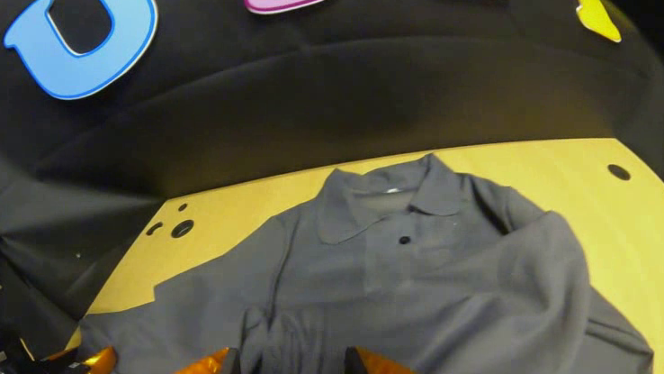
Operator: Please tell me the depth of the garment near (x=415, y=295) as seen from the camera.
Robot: 27.5 centimetres
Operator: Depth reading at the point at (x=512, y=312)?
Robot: 20.6 centimetres
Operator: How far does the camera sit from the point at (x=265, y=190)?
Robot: 53.1 centimetres
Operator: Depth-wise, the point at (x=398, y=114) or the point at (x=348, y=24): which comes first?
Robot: the point at (x=348, y=24)
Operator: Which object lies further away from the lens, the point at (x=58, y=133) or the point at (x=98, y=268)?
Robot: the point at (x=98, y=268)
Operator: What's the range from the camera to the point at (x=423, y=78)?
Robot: 39.1 centimetres
